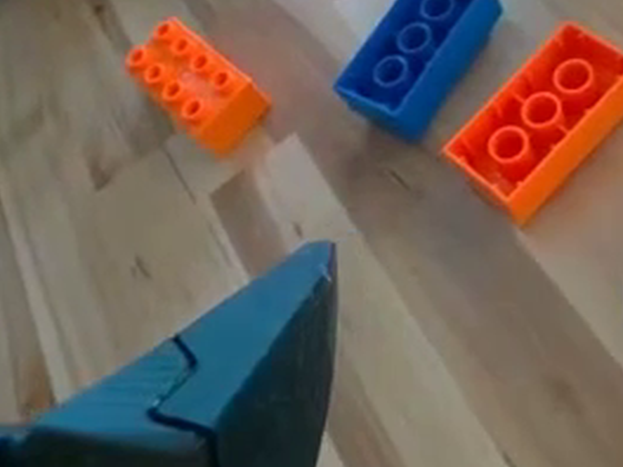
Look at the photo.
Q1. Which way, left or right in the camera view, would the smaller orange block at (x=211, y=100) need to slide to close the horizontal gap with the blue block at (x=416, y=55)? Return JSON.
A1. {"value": "right"}

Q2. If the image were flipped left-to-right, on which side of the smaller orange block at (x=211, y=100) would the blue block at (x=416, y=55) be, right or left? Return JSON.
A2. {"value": "left"}

